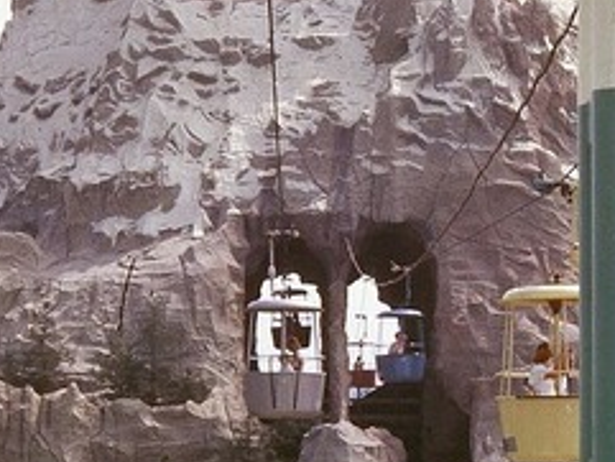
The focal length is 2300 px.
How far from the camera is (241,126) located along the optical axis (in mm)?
49929

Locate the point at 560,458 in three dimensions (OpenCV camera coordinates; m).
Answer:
(1.98, 1.78, 17.96)

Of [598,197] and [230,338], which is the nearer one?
[598,197]

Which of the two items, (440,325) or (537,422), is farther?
(440,325)

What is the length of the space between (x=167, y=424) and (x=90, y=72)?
553 inches

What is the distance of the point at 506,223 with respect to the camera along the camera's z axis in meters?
46.1

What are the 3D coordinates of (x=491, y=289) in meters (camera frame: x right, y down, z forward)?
(3.66, 1.17, 45.71)

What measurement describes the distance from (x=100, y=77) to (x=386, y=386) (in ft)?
33.4

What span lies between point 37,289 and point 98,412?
15.7 feet

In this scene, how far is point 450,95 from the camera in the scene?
47451 millimetres

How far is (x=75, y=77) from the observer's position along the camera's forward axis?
2162 inches

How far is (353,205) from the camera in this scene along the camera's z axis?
4690 centimetres

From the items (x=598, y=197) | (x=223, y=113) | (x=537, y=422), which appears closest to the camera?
(x=598, y=197)

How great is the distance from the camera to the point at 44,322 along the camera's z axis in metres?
45.4

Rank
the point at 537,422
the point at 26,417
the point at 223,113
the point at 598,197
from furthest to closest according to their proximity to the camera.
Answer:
the point at 223,113 > the point at 26,417 > the point at 537,422 > the point at 598,197

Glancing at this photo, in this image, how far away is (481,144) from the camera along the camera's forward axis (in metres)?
46.8

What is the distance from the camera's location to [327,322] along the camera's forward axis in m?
46.9

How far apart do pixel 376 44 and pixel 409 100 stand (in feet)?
14.1

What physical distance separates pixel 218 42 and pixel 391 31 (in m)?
4.33

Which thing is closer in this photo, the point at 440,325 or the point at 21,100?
the point at 440,325

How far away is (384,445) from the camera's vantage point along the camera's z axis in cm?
4254

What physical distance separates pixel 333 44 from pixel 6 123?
27.4 ft

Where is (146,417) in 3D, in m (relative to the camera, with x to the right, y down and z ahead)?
(-2.98, 3.45, 42.61)
